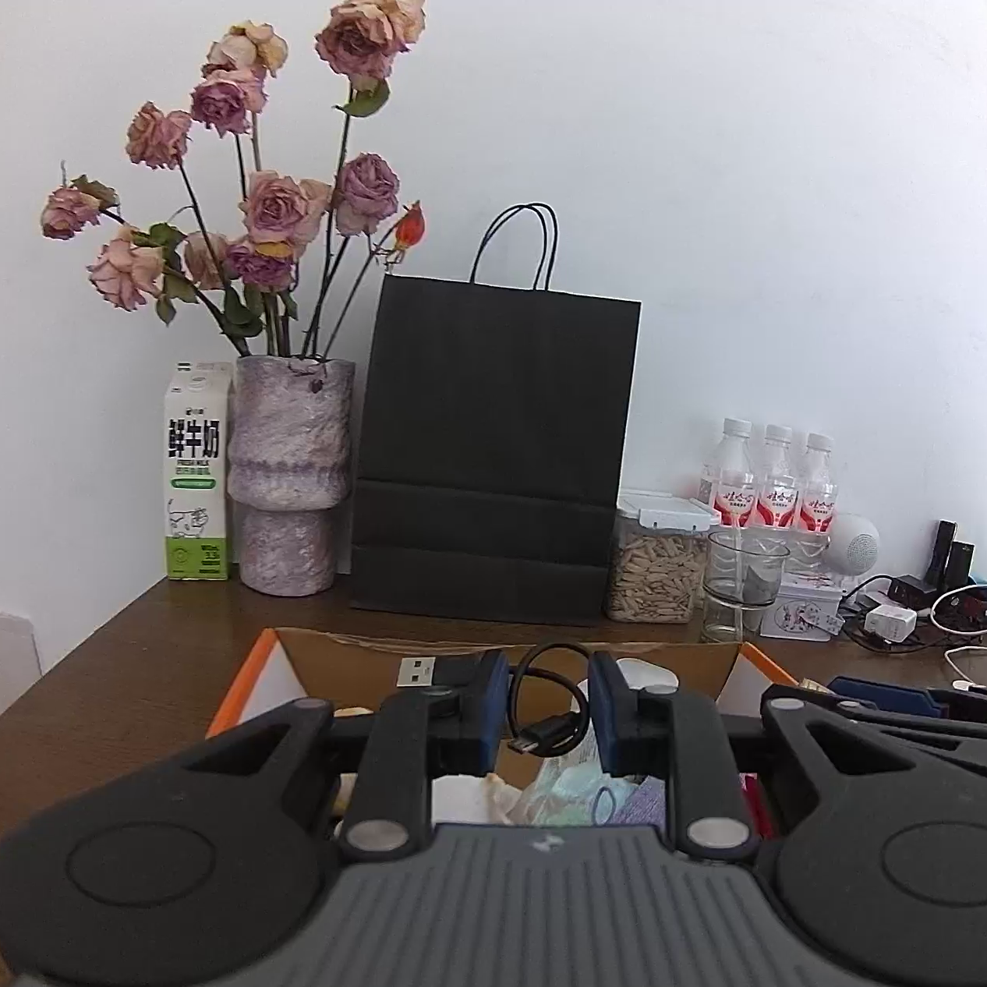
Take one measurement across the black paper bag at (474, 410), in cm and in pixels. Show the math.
Actual size ≈ 24.5 cm
Endpoints: (365, 397), (624, 429)
Apparent size = √((624 - 365)² + (429 - 397)²) = 261 px
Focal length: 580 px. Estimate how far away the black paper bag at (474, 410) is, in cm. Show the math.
Depth = focal length · actual size / apparent size = 580 · 24.5 / 261 = 54.4 cm
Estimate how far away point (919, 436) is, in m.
0.713
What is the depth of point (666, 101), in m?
0.572
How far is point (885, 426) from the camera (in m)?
0.702
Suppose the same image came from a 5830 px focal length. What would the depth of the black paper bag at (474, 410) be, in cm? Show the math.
Depth = focal length · actual size / apparent size = 5830 · 24.5 / 261 = 547.3 cm
